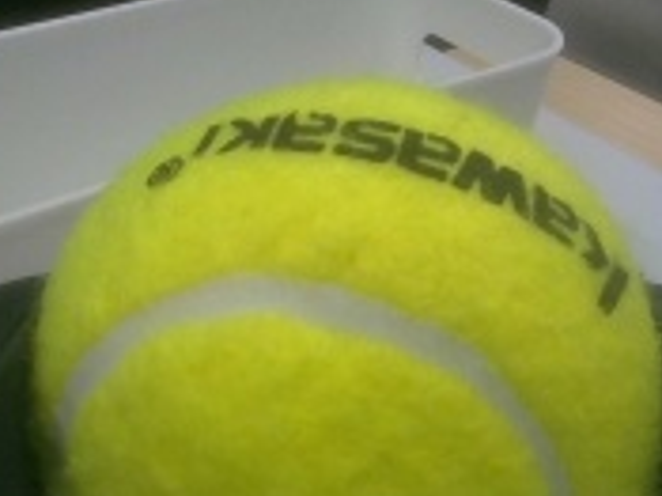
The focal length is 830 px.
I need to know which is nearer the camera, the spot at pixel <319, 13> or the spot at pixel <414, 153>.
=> spot at pixel <414, 153>
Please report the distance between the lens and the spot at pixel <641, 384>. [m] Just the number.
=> 0.07
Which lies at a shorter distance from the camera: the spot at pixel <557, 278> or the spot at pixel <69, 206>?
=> spot at pixel <557, 278>
